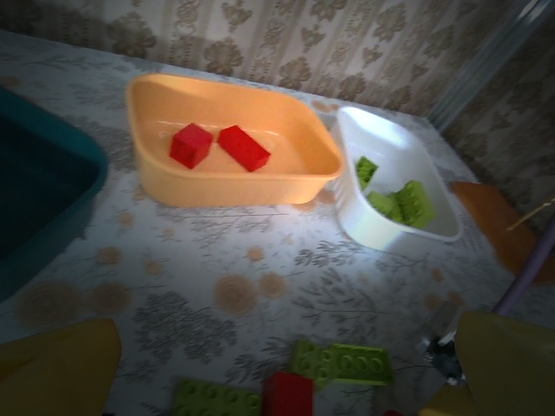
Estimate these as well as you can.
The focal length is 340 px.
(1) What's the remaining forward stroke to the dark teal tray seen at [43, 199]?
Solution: 20.0 centimeters
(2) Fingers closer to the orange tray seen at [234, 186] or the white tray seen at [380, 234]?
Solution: the orange tray
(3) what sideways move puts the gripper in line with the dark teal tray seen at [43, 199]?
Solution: 21.3 centimeters left
